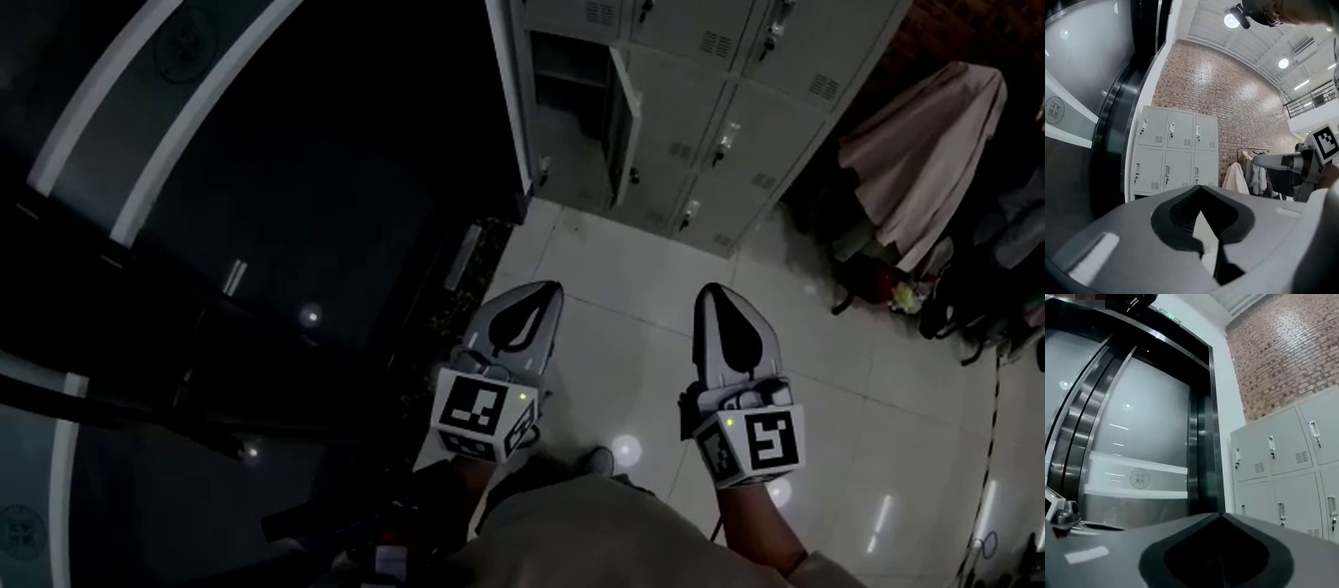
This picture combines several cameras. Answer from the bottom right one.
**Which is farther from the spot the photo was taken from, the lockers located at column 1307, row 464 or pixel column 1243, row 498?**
pixel column 1243, row 498

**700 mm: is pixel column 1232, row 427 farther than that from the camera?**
yes

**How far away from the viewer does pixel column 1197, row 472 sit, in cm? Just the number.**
90.9

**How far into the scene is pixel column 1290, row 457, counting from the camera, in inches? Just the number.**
20.9

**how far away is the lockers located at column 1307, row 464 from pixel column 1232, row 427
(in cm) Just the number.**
69.9

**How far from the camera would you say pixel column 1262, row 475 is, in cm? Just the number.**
65.0

